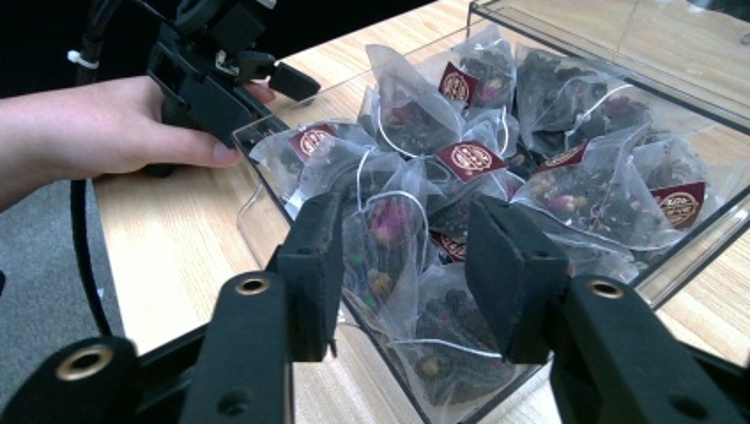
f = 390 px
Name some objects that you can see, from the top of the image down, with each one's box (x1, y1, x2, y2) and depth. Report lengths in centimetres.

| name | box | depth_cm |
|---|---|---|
| mesh tea bag | [432, 25, 517, 110] | 18.2 |
| mesh tea bag | [366, 44, 463, 157] | 16.1 |
| mesh tea bag | [517, 46, 651, 159] | 16.6 |
| mesh tea bag | [357, 87, 380, 140] | 18.0 |
| mesh tea bag | [462, 108, 520, 159] | 16.2 |
| mesh tea bag | [511, 127, 681, 251] | 13.1 |
| mesh tea bag | [633, 136, 708, 230] | 13.7 |
| mesh tea bag | [428, 140, 524, 244] | 14.0 |
| mesh tea bag | [343, 166, 430, 337] | 13.1 |
| mesh tea bag | [547, 233, 639, 283] | 12.7 |
| mesh tea bag | [391, 263, 517, 406] | 11.2 |

